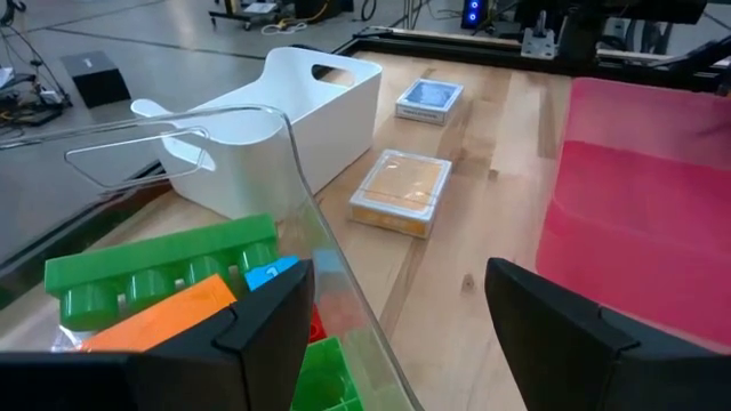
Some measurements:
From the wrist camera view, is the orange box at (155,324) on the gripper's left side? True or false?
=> True.
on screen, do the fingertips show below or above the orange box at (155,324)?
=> Above.
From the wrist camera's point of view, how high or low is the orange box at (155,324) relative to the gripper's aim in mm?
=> down by 62
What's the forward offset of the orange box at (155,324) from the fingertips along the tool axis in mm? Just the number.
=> 57
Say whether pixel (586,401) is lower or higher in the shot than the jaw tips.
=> Lower.
